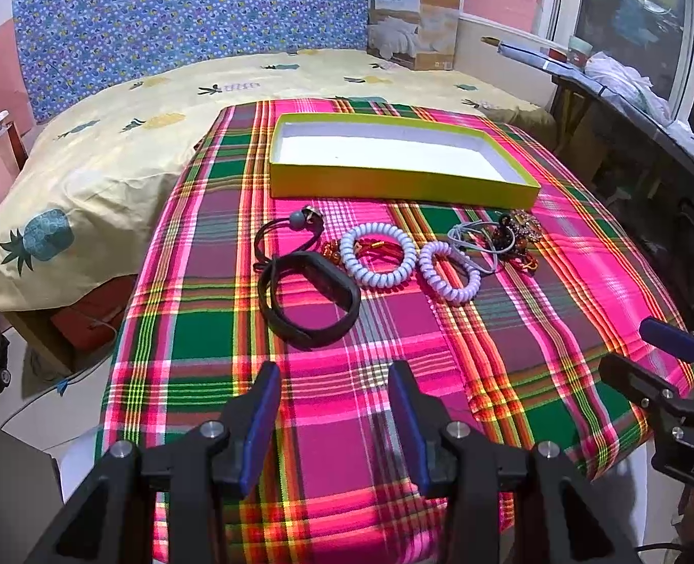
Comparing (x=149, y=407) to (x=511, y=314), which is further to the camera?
(x=511, y=314)

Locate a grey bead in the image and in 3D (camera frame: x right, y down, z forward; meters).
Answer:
(296,218), at (-0.038, -0.049, 0.238)

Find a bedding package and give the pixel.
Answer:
(414,22)

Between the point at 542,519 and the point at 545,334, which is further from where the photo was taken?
the point at 545,334

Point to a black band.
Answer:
(310, 298)

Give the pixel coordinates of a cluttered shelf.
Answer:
(619,86)

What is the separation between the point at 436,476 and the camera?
0.214ft

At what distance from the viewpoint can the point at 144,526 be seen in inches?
1.81

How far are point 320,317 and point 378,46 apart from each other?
5.763ft

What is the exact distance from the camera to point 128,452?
0.192ft

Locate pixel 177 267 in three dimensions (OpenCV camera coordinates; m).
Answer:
(-0.120, -0.011, 0.201)

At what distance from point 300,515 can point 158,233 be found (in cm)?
23.0

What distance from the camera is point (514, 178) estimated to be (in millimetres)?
328

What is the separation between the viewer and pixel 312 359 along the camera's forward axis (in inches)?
6.64

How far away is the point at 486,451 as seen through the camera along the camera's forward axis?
6.8 cm

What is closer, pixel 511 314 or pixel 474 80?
pixel 511 314

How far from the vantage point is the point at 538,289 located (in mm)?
227

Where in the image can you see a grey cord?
(478, 239)

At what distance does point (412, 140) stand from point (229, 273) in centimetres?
30.8

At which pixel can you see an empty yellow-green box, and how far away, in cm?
(404,186), 27.2 cm

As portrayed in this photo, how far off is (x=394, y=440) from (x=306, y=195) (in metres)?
0.21

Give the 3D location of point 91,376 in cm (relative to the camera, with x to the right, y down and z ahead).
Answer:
(-66.5, 24.4, 59.0)

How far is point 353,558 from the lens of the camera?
99 mm
